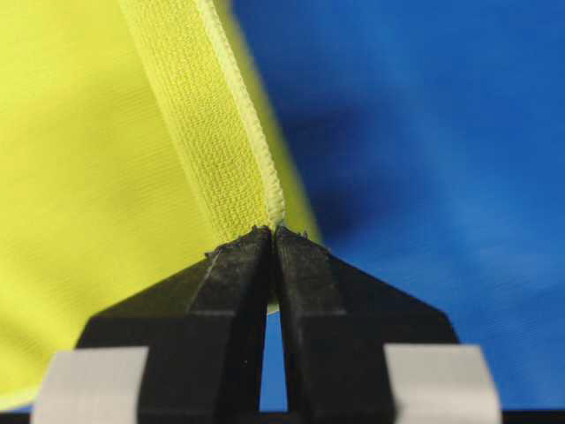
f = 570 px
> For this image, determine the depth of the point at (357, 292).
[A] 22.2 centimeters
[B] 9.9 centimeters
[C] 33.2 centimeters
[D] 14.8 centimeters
[B]
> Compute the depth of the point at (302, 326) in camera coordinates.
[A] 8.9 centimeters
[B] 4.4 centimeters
[A]
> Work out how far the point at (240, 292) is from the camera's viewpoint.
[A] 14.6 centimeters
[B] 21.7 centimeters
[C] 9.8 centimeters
[C]
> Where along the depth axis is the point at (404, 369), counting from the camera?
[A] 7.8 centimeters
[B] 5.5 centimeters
[A]
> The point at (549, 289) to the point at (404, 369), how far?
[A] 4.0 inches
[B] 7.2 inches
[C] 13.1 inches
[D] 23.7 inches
[B]
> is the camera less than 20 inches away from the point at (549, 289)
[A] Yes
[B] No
[A]
